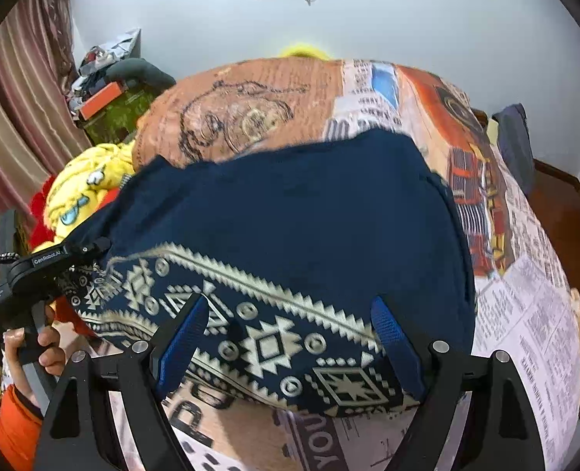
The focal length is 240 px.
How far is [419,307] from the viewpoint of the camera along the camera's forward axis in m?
0.117

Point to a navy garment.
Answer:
[288,228]

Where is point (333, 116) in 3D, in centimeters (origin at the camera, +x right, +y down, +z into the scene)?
(6.3, -17.4, 31.4)

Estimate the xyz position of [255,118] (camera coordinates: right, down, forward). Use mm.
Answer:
(-64, -216, 401)

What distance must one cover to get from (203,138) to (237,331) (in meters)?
0.380

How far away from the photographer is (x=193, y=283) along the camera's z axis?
15.4cm

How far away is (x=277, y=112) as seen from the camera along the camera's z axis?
40.1 centimetres

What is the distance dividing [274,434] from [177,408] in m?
0.075

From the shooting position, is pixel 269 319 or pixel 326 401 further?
pixel 269 319

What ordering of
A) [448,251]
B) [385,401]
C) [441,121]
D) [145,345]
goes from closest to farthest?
[145,345] < [385,401] < [448,251] < [441,121]

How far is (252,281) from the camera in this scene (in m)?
0.148

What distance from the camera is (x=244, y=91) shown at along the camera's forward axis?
41.7 centimetres

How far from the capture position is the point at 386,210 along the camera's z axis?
0.508 ft

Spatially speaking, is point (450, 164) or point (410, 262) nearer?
point (410, 262)

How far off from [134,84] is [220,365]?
1.615 meters

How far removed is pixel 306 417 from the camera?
0.397 ft

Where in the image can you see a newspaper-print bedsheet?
(528, 321)

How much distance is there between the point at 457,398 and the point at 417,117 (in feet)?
1.278

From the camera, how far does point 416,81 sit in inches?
13.98
